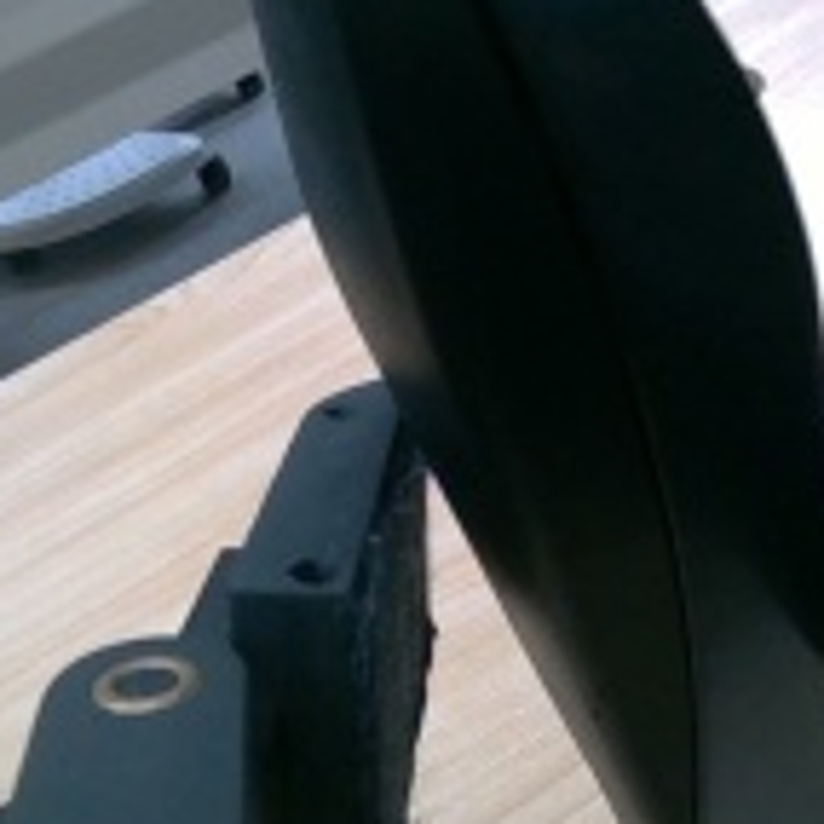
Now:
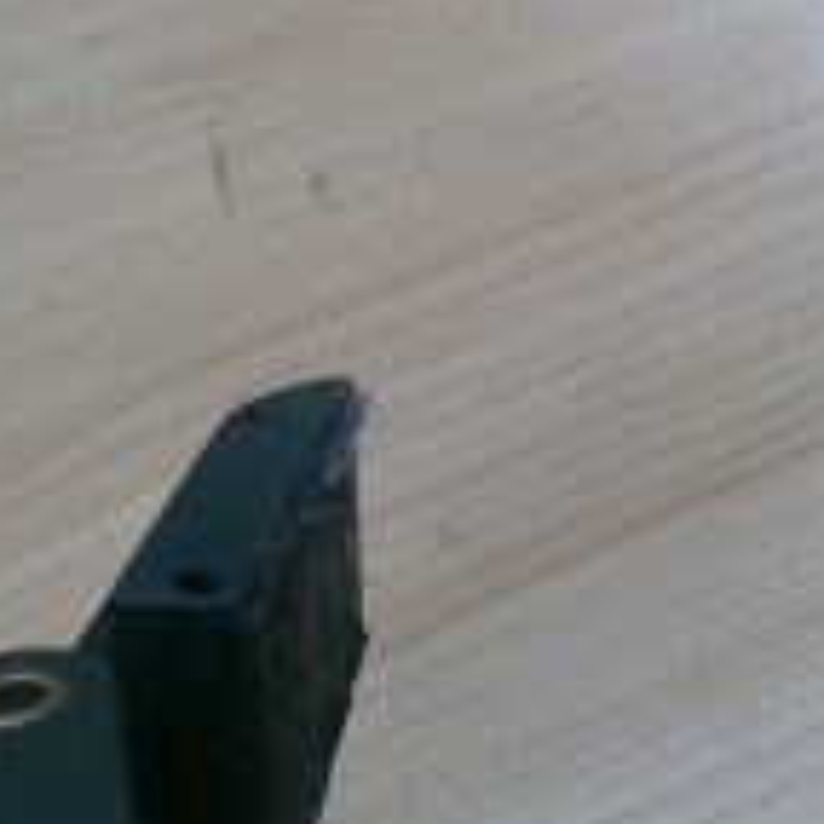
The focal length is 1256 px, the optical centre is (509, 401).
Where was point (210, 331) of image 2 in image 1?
out of view
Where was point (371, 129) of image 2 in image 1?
out of view
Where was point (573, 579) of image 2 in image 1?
out of view
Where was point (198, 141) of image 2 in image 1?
out of view
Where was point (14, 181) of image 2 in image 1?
out of view
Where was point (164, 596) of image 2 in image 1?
on the gripper
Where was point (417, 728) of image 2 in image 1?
out of view
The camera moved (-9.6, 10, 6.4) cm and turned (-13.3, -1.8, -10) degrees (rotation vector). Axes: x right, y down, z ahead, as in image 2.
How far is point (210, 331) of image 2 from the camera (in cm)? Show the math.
In image 1: out of view, so can't triangulate
Depth ≈ 25.5 cm
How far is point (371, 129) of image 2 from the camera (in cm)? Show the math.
In image 1: out of view, so can't triangulate
Depth ≈ 28.6 cm
